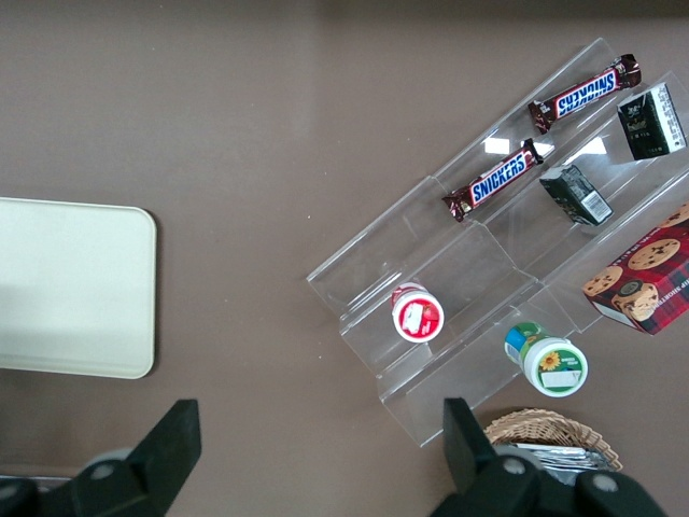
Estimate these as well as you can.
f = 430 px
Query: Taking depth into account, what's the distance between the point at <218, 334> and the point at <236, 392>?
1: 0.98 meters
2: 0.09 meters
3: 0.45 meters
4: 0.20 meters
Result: 2
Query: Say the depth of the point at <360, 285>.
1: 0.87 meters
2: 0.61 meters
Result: 2
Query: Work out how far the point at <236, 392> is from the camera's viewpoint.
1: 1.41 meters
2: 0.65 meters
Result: 2
